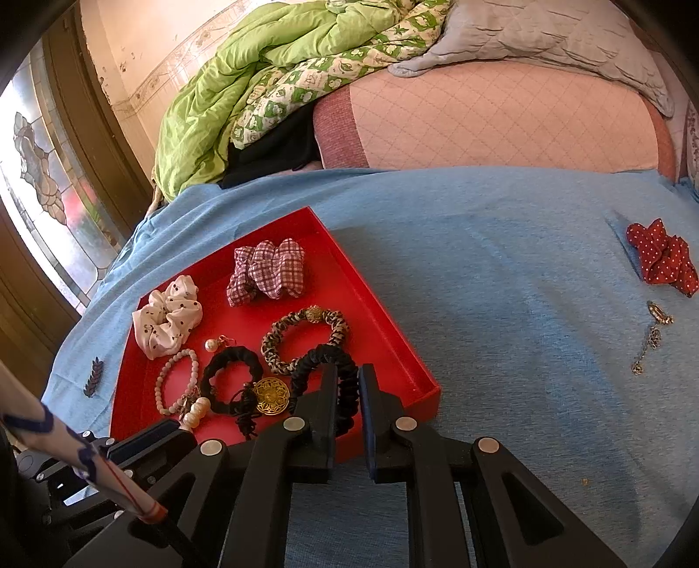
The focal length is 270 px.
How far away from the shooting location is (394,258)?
9.11 inches

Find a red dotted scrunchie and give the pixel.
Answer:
(662,258)

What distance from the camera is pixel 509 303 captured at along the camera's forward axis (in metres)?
0.164

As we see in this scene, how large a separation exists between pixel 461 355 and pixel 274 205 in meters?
0.367

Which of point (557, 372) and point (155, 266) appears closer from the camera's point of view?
point (557, 372)

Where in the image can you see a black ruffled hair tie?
[321,352]

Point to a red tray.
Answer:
(393, 345)

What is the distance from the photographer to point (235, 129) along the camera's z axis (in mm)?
467

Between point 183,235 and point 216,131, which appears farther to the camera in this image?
point 216,131

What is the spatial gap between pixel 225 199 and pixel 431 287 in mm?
395

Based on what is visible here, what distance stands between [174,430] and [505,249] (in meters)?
0.263

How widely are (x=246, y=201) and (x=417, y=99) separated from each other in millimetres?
340

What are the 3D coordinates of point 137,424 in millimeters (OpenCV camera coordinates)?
(-186, 110, 169)

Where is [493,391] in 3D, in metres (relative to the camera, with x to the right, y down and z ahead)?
(0.084, 0.051, 0.130)

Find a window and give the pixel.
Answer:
(39, 184)

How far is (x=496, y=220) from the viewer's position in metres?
0.227

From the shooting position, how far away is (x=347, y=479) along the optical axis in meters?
0.121

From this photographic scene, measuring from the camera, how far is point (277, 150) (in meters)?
0.493

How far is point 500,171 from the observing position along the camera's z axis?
0.307 m

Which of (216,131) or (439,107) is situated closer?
(439,107)

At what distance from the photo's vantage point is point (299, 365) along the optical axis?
6.05 inches

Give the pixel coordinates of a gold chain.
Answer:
(651, 337)

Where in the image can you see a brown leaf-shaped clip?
[94,376]
